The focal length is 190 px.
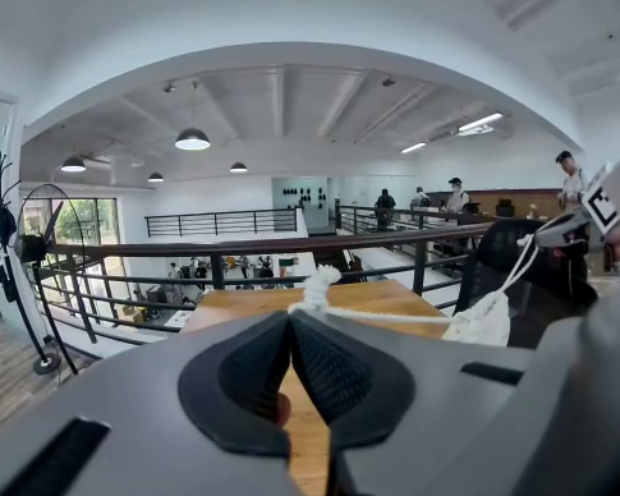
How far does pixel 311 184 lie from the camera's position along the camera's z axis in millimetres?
6931

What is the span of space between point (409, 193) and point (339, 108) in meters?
4.758

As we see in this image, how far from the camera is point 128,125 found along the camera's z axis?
2902 millimetres

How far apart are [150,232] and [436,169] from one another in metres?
11.072

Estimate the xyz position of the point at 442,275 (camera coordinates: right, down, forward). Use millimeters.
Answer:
(1991, 457, 2661)

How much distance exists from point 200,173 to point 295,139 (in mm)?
3657

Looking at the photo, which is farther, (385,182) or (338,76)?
(385,182)

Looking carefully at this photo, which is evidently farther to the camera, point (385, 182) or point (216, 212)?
point (385, 182)

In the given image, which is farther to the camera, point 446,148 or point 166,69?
point 446,148

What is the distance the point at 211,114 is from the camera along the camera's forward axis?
3.655 metres

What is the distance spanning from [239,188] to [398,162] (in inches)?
244.57

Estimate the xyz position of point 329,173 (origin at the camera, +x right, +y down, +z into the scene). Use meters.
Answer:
(0.736, -2.705, 6.661)

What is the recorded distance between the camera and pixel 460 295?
682mm

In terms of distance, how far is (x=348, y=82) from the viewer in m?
3.104

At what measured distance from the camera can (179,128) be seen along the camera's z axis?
3.864 m

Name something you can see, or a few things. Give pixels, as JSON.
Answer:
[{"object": "bag", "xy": [483, 318]}]

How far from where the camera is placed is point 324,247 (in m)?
1.070

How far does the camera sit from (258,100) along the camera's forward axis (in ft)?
11.809
